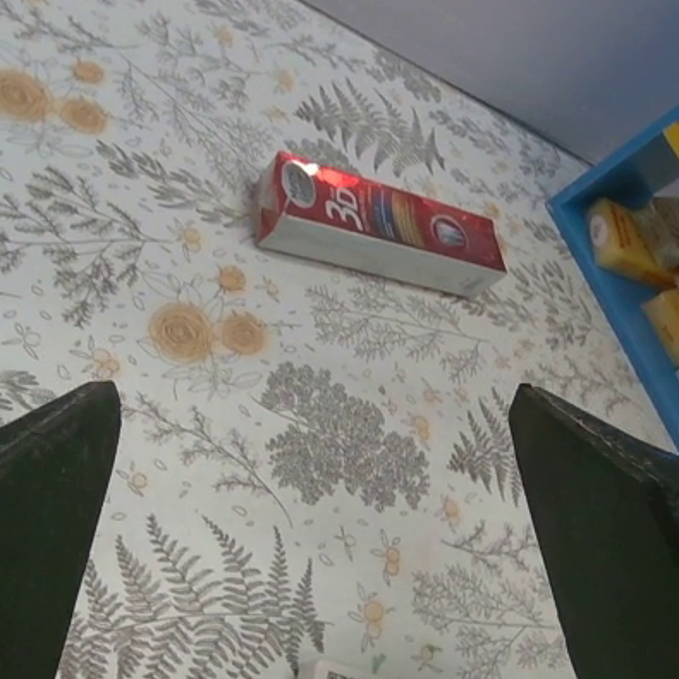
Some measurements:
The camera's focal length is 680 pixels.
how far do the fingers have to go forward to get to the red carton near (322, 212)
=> 268 mm
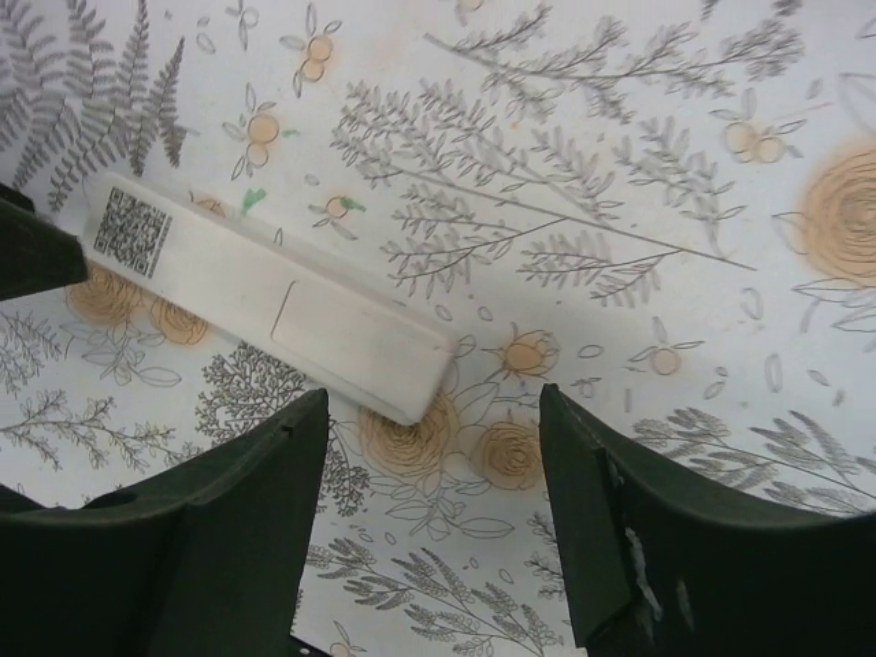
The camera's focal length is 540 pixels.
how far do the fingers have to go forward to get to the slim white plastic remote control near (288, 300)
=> 50 mm
